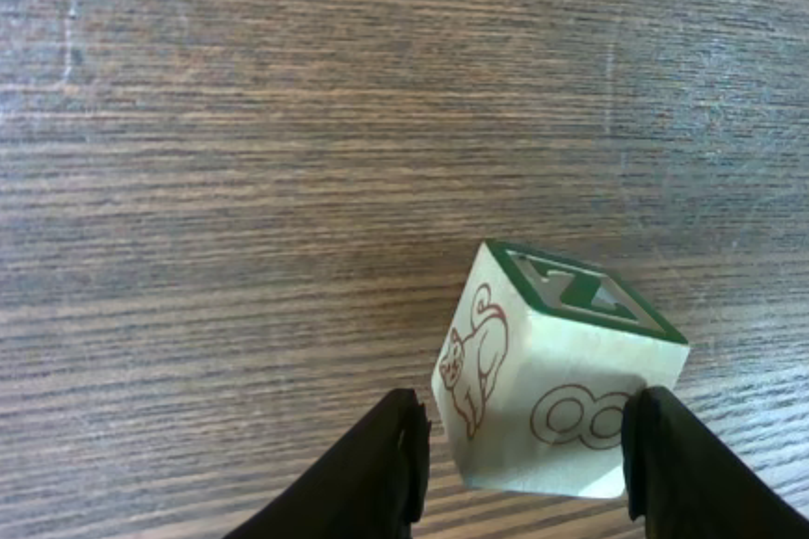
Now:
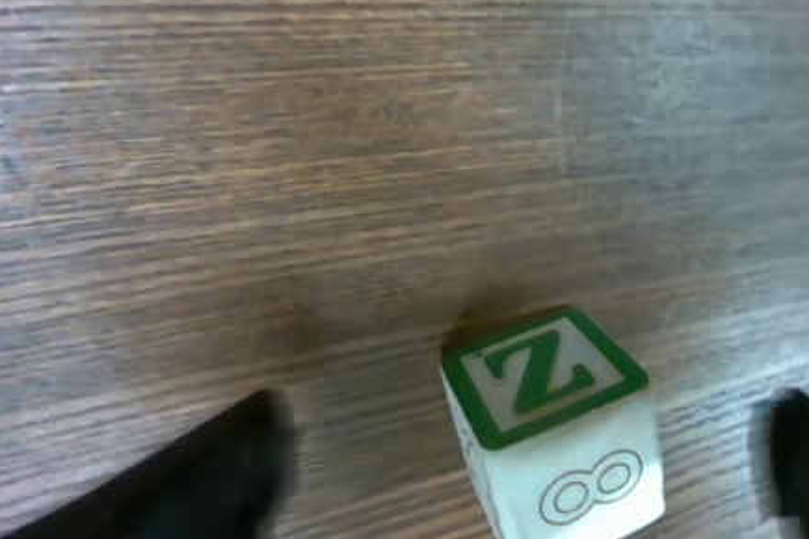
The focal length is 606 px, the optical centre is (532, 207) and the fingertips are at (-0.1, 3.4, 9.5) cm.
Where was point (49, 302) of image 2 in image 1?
[98, 198]
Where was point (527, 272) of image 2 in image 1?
[563, 230]
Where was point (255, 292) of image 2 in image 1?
[292, 216]
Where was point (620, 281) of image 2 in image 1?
[655, 253]
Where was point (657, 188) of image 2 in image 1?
[701, 161]
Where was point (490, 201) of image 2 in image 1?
[532, 152]
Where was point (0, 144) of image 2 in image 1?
[72, 35]
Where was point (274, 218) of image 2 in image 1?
[319, 142]
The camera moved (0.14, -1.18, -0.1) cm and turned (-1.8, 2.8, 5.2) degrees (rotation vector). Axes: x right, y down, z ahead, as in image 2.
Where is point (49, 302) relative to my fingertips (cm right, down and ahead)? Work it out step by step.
In image 1: (98, 198)
Lens distortion: small
Corrected for the turn = (98, 198) rotated by (1.8, -2.8, -5.2) degrees = (52, 221)
Disparity in y = 221 - 302 = -81 px
Pixels from centre = 221 - 207 = 14 px
Depth = (focal length × move down - pixels from centre × move ahead) / disparity = (606 × (-1.18) - 14 × (-0.1)) / (-81) = (-715.08 - (-1.4)) / (-81) = -713.68 / (-81) = 8.8 cm
Right of the camera = (x - centre x) × depth / focal length = (49 - 532) × 8.8 / 606 = -7.0 cm
Down from the camera = (y - centre y) × depth / focal length = (302 - 207) × 8.8 / 606 = 1.4 cm
Offset = (right, down, depth) - fingertips = (-7.0, 1.4, 8.8) - (-0.1, 3.4, 9.5) = (-6.9, -2.0, -0.7) cm
If I closed now, would that point be between the fingertips? no
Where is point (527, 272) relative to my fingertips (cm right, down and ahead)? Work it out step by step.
In image 1: (563, 230)
Lens distortion: small
Corrected for the turn = (563, 230) rotated by (1.8, -2.8, -5.2) degrees = (534, 209)
Disparity in y = 209 - 272 = -63 px
Pixels from centre = 209 - 207 = 2 px
Depth = (focal length × move down - pixels from centre × move ahead) / disparity = (606 × (-1.18) - 2 × (-0.1)) / (-63) = (-715.08 - (-0.2)) / (-63) = -714.88 / (-63) = 11.3 cm
Right of the camera = (x - centre x) × depth / focal length = (527 - 532) × 11.3 / 606 = -0.1 cm
Down from the camera = (y - centre y) × depth / focal length = (272 - 207) × 11.3 / 606 = 1.2 cm
Offset = (right, down, depth) - fingertips = (-0.1, 1.2, 11.3) - (-0.1, 3.4, 9.5) = (0.0, -2.2, 1.8) cm
If I closed now, would that point be between the fingertips? no
